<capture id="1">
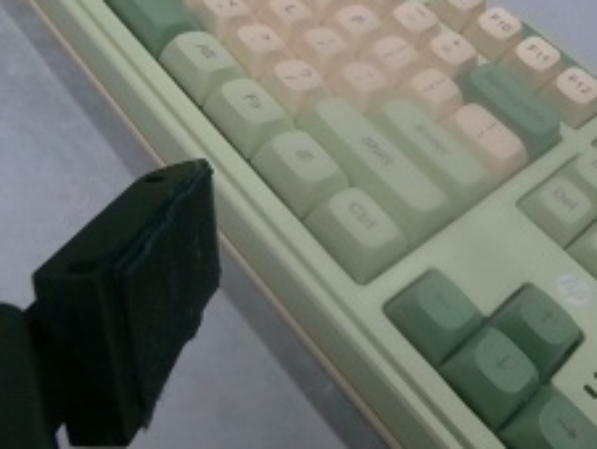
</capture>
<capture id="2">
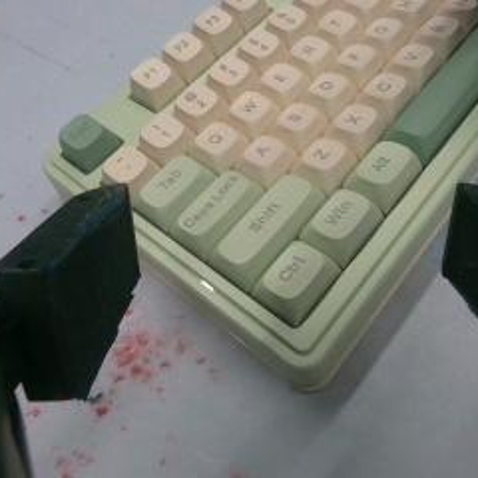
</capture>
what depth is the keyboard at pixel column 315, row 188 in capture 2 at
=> The keyboard at pixel column 315, row 188 in capture 2 sits 14.1 centimeters from the camera.
